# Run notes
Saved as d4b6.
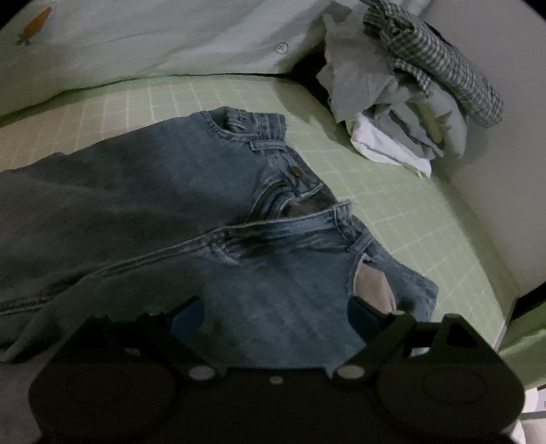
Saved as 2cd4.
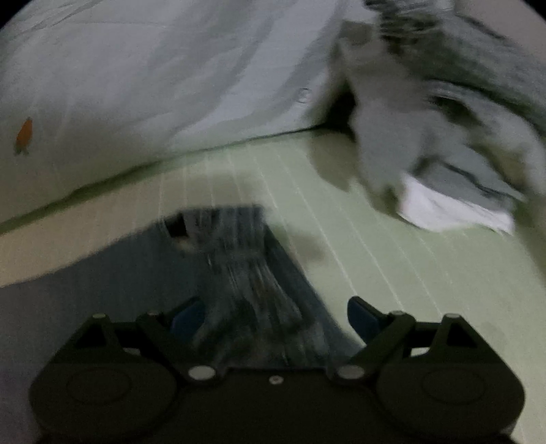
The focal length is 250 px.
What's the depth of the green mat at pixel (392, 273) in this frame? 24.2 centimetres
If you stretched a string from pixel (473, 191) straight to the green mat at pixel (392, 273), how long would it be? 14.5 centimetres
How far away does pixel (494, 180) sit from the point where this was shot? 22.5 centimetres
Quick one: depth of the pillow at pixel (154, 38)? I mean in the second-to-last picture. 27.2 centimetres
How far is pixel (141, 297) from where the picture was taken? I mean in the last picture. 21.9 centimetres
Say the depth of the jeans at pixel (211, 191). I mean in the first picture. 25.1 centimetres
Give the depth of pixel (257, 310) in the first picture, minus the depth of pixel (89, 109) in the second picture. -4.7 centimetres
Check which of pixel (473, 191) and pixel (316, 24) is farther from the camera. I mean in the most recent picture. Pixel (316, 24)
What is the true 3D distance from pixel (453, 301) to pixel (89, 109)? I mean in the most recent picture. 50.6 centimetres
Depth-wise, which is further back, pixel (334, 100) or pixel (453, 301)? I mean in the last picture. Pixel (334, 100)
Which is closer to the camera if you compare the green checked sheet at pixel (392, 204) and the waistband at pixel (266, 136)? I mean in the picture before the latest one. The waistband
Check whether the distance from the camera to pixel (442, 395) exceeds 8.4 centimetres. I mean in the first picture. No
